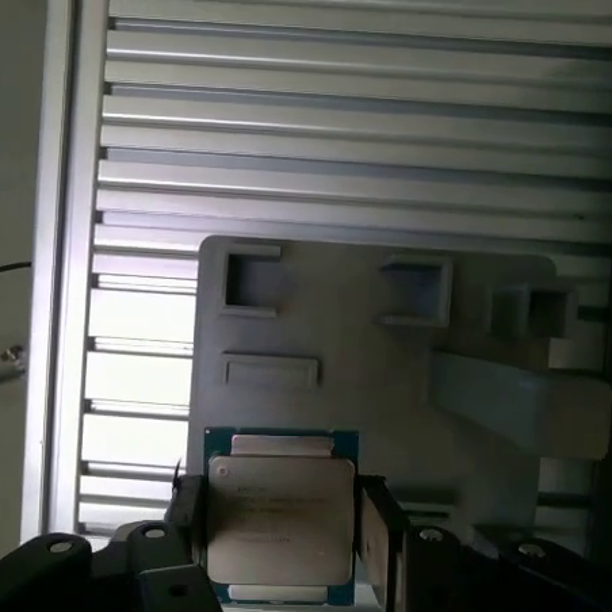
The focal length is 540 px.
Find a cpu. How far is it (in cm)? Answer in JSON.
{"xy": [280, 526], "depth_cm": 15.5}
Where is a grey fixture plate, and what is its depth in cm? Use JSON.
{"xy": [345, 393], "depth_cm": 32.7}
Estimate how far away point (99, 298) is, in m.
0.335
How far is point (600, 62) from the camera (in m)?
0.321
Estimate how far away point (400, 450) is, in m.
0.328
